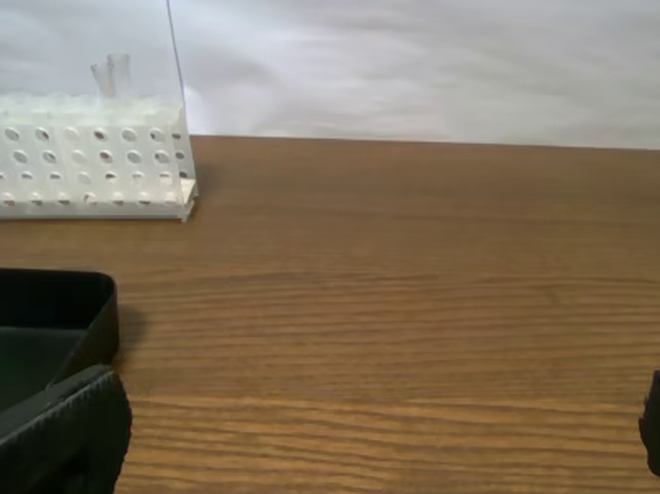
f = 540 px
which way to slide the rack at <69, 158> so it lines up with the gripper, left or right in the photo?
Right.
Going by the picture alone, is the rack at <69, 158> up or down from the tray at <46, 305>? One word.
Up.
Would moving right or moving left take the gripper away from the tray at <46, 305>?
Right.
